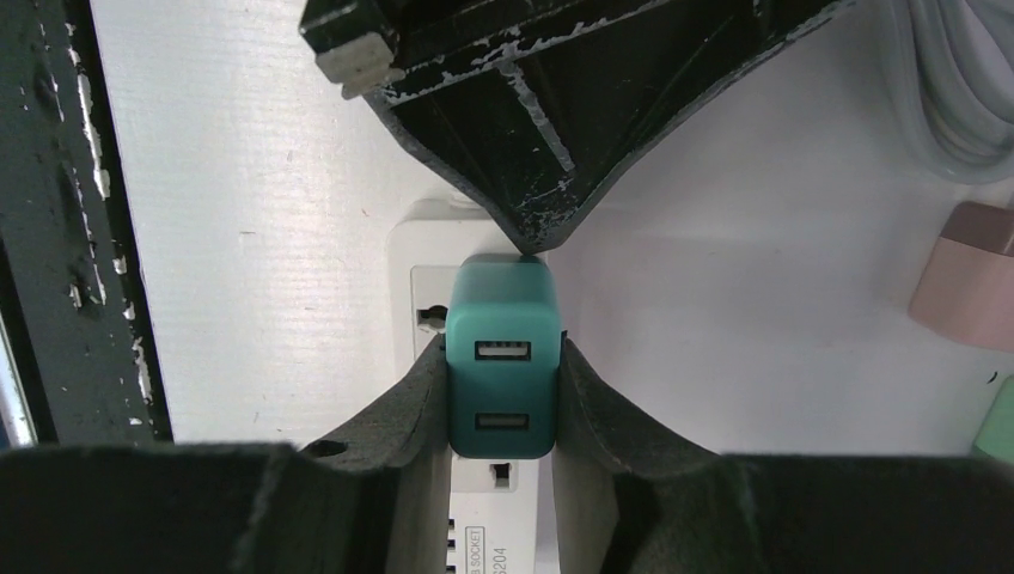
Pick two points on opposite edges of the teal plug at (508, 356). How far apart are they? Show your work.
Physical size ≈ 2.5 cm
Edges: (446, 356), (560, 356)
Size in pixels = 560 - 446 = 114 px
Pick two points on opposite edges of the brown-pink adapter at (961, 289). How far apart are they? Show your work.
Physical size ≈ 4.8 cm
Edges: (961, 203), (961, 342)
Size in pixels = 342 - 203 = 139 px
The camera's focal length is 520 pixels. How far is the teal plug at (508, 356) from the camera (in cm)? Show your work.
Depth = focal length * physical size / size in pixels = 520 * 2.5 / 114 = 11.4 cm
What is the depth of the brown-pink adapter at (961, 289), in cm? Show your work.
Depth = focal length * physical size / size in pixels = 520 * 4.8 / 139 = 18.0 cm
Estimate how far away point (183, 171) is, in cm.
17.4
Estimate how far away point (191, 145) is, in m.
0.17
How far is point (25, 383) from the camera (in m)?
0.20
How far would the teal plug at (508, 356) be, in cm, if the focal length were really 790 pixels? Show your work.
Depth = focal length * physical size / size in pixels = 790 * 2.5 / 114 = 17.3 cm
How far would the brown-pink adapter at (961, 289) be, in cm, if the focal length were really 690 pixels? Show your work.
Depth = focal length * physical size / size in pixels = 690 * 4.8 / 139 = 23.8 cm
